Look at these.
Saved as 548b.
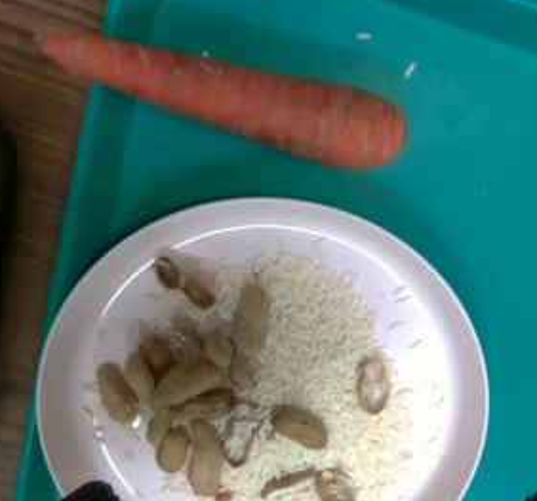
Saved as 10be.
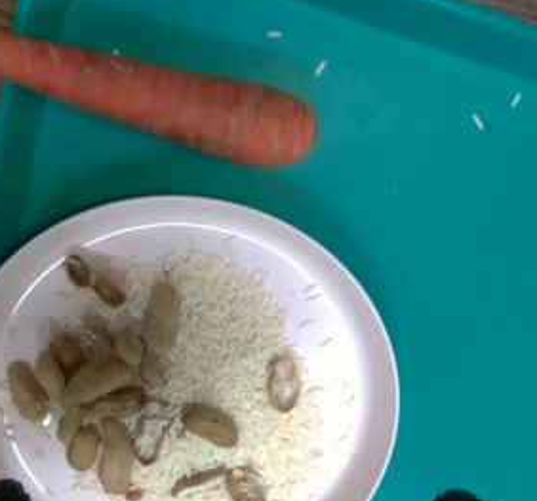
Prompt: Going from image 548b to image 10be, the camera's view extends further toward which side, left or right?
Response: Right

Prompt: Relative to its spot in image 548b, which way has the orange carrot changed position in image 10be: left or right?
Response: Left

